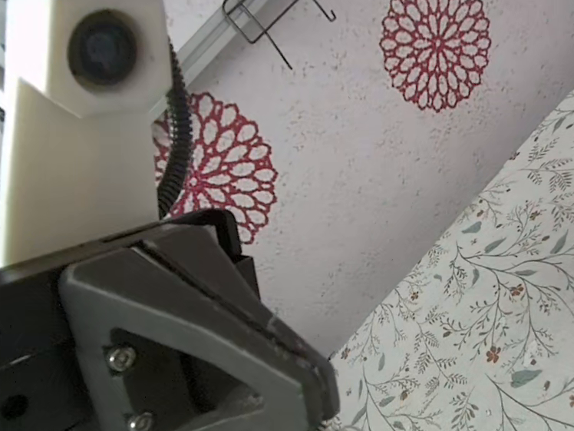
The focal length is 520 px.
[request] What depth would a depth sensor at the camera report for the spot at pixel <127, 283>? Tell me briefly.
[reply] About 15.8 centimeters.
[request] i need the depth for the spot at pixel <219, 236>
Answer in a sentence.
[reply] That's 21.8 centimeters.
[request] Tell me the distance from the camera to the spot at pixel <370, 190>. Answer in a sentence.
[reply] That's 75.2 centimeters.
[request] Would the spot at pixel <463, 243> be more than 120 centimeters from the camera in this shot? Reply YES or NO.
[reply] NO
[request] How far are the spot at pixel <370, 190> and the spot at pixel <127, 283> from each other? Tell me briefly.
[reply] approx 61.9 centimeters
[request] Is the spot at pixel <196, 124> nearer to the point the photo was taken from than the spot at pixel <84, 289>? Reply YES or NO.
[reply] NO
